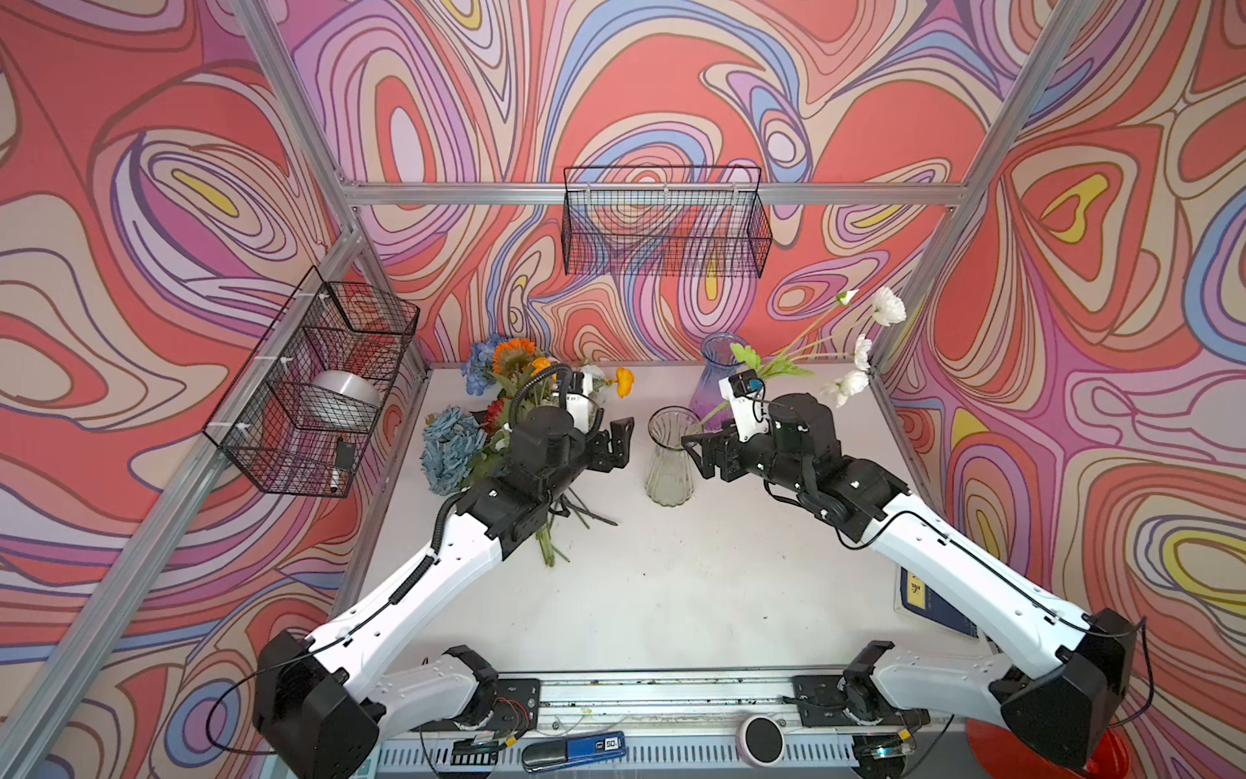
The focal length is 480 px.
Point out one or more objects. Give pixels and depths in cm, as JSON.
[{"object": "dusty blue rose bunch", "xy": [451, 442], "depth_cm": 90.9}, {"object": "orange gerbera flower stem", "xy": [509, 356], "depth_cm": 99.5}, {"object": "silver tape roll", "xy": [337, 398], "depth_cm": 70.8}, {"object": "blue hydrangea flower stem", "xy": [477, 369], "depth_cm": 112.6}]
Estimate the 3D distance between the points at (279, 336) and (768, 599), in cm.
93.2
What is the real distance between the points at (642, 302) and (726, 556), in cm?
61.2
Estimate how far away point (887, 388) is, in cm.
125.7
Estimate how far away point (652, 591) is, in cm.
86.0
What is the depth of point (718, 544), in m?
0.931
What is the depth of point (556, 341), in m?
1.231
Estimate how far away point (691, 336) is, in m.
1.234
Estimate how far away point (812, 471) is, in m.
0.548
